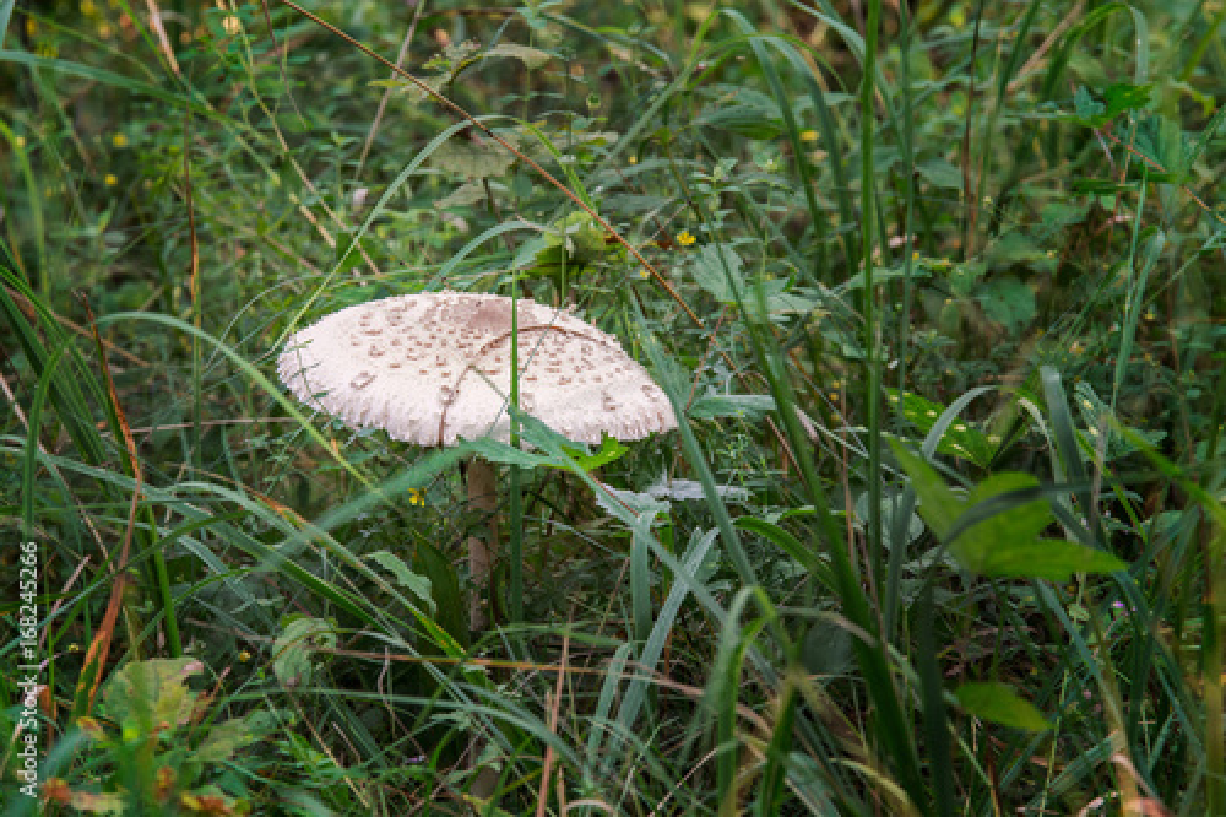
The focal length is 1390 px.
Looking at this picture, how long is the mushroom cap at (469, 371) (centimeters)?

Probably 20.6 centimeters.

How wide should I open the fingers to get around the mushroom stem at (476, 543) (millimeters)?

Roughly 16 millimeters.

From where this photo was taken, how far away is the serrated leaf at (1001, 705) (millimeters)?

Somewhere near 574 millimeters.

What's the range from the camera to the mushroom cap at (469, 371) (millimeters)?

Roughly 746 millimeters from the viewpoint.

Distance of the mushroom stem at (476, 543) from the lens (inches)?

Depth: 33.3 inches.

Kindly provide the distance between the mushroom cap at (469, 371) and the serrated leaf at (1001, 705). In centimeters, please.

Straight line: 32.5 centimeters.

